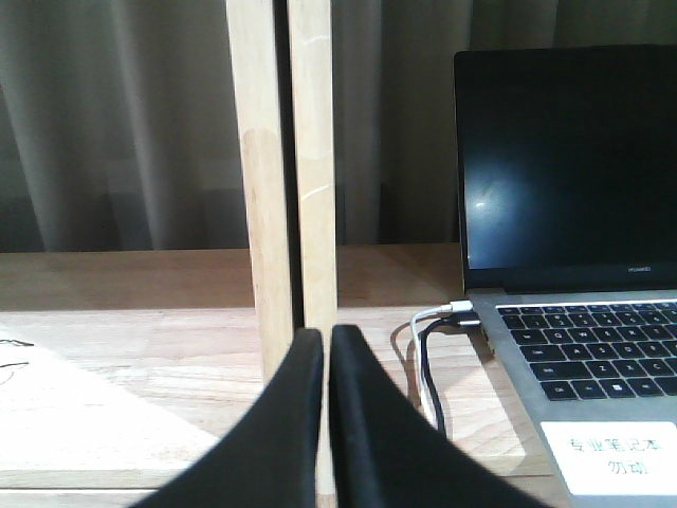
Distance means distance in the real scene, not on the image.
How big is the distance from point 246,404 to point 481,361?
176 mm

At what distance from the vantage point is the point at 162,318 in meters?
0.470

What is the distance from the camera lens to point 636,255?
0.468m

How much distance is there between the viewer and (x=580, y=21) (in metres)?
0.567

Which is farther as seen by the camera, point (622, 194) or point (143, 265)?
point (143, 265)

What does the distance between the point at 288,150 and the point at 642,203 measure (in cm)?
38.3

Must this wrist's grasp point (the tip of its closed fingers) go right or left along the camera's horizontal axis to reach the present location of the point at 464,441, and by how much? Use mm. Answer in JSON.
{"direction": "right", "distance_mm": 86}

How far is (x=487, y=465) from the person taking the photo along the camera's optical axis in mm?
318

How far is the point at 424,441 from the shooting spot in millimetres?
74

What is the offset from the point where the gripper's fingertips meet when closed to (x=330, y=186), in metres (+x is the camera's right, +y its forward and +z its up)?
(0.002, 0.115, 0.051)

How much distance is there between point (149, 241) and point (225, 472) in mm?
651

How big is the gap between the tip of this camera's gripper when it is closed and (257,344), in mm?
315

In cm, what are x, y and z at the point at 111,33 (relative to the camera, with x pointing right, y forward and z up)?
(-23.8, 59.1, 22.4)

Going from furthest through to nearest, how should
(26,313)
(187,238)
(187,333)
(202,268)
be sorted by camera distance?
1. (187,238)
2. (202,268)
3. (26,313)
4. (187,333)

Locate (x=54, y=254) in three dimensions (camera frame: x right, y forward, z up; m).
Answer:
(-0.312, 0.611, -0.024)

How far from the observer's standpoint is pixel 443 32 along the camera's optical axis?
57.1 cm

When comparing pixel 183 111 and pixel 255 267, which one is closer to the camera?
pixel 255 267

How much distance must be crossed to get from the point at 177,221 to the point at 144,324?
0.232m

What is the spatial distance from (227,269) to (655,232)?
1.338 ft

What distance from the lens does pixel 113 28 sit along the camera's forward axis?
589 mm

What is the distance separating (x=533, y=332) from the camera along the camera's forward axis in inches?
15.96

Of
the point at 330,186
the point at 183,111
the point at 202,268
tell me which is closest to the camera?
the point at 330,186

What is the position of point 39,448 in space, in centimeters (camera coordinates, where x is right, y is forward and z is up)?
(-18.1, 33.7, -13.6)

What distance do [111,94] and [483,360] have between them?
497 mm

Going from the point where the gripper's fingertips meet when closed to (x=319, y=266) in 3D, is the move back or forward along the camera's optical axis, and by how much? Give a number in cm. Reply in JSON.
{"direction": "forward", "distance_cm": 12.7}

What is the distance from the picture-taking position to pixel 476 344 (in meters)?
0.416

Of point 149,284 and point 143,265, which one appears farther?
point 143,265
